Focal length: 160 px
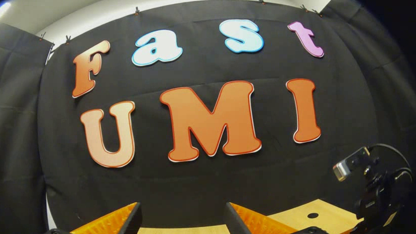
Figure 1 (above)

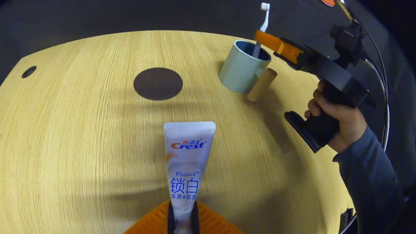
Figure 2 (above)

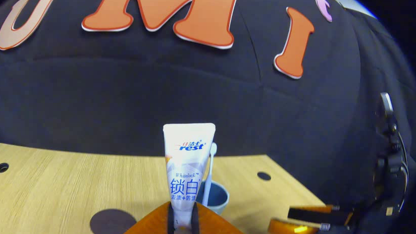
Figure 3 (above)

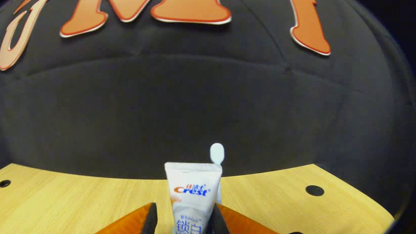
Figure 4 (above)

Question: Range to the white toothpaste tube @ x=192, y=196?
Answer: Approx. 99 mm

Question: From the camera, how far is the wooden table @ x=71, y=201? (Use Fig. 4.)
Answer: Approx. 213 mm

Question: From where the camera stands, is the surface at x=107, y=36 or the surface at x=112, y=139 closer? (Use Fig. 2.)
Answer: The surface at x=112, y=139

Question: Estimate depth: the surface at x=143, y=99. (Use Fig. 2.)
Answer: Approx. 280 mm

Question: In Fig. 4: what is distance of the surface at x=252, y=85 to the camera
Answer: Approx. 358 mm

